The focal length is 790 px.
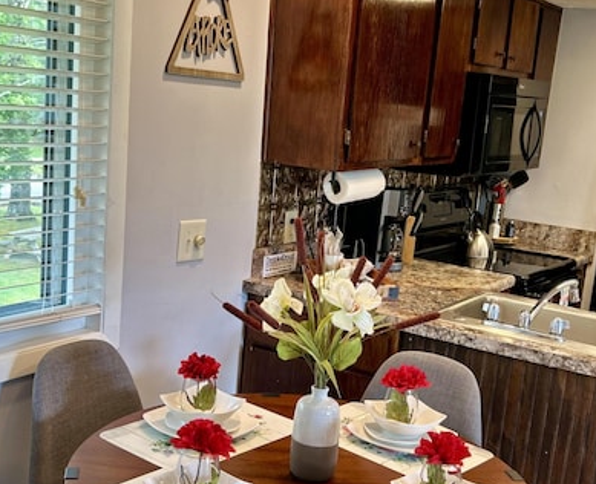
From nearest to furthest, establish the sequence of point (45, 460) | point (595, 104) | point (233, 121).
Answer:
point (45, 460) < point (233, 121) < point (595, 104)

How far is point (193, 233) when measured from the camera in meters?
2.61

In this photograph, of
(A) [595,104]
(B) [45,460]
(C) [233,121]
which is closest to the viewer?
(B) [45,460]

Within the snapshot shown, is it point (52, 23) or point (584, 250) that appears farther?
point (584, 250)

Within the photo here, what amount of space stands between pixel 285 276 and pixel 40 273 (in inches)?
41.0

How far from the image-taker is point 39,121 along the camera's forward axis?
215 centimetres

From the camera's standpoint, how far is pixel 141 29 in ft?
7.55

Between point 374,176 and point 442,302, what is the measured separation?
1.95 feet

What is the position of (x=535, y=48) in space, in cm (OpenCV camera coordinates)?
(121, -99, 399)

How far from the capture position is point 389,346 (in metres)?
2.62

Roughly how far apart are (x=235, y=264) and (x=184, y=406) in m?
0.97

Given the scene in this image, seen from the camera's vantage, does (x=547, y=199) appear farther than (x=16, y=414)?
Yes

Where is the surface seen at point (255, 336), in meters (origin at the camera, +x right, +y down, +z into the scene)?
(-0.15, 0.34, 2.88)

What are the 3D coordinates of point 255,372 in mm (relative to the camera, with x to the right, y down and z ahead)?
(-156, 482, 2917)

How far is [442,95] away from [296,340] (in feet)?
6.27

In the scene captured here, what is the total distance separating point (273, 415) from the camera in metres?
2.06

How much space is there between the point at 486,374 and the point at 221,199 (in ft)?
3.45

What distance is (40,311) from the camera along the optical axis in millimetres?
2224

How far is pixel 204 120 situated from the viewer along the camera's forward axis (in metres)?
2.57

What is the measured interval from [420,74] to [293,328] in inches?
67.7

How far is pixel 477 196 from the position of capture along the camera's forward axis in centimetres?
449

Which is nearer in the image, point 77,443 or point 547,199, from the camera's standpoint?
point 77,443

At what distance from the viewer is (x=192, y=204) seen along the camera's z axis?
2588mm
